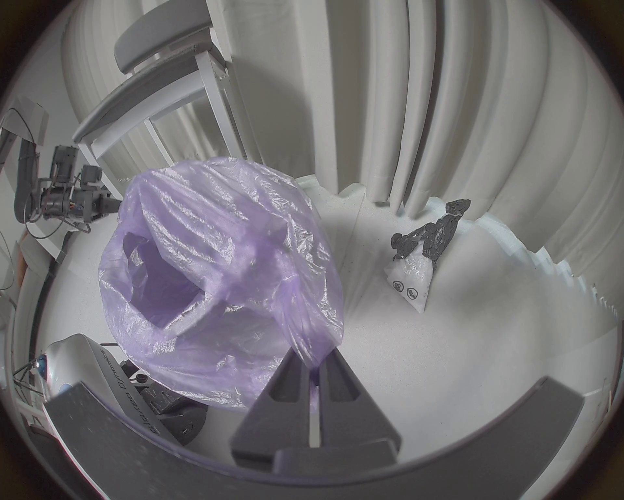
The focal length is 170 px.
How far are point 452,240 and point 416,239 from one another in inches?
8.75

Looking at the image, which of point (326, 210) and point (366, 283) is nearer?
point (366, 283)

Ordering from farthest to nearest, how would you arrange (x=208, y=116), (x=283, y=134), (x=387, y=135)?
1. (x=208, y=116)
2. (x=283, y=134)
3. (x=387, y=135)

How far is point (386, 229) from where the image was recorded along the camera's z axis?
407mm

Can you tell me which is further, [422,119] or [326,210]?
[326,210]

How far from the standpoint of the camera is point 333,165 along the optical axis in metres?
0.40

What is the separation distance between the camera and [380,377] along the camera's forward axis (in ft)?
0.76

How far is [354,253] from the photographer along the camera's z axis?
14.84 inches

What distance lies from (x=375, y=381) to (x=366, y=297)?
0.513ft

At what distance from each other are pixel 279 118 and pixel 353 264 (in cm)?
42.1

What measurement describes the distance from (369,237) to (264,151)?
0.38 metres

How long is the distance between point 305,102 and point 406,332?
1.913 feet

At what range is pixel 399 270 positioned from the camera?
28.9cm

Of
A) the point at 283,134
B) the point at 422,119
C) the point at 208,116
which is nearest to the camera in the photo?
the point at 422,119

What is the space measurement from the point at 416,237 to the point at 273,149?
1.433 feet

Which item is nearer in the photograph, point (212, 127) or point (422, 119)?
point (422, 119)

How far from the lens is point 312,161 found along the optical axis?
505 mm

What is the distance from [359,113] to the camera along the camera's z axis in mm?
321

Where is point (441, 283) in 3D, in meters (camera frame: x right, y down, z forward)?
(0.284, 0.072, 0.310)

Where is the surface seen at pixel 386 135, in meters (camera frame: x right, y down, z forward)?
(0.152, -0.234, 0.285)

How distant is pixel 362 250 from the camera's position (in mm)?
378

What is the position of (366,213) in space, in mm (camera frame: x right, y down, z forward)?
(150, -103, 445)

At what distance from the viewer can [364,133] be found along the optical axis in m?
0.36
